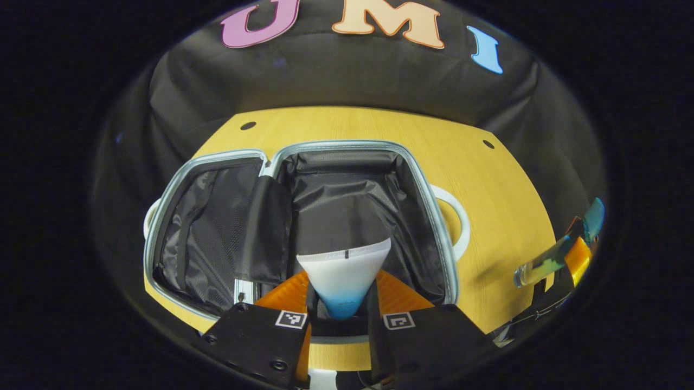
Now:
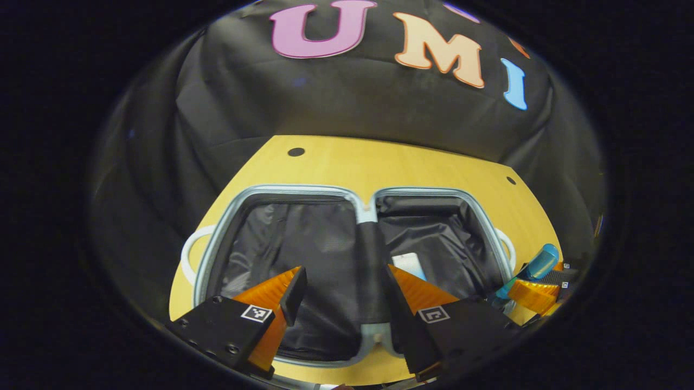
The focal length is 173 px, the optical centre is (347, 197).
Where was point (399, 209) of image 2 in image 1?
[319, 166]
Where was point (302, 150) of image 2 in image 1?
[254, 124]
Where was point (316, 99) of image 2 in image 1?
[264, 77]
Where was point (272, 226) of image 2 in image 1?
[205, 190]
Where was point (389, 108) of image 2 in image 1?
[334, 74]
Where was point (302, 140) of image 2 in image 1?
[258, 114]
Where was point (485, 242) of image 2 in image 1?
[418, 201]
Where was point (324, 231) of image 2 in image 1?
[238, 189]
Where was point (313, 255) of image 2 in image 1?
[223, 211]
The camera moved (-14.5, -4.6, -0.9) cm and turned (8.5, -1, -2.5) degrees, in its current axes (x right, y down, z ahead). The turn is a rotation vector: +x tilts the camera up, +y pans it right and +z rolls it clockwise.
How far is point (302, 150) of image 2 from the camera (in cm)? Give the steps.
Match in image 1: (254, 124)
Lens distortion: too large to triangulate
Depth ~ 50.6 cm
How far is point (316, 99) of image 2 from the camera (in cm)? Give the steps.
Match in image 1: (264, 77)
Lens distortion: too large to triangulate
Depth ~ 45.5 cm
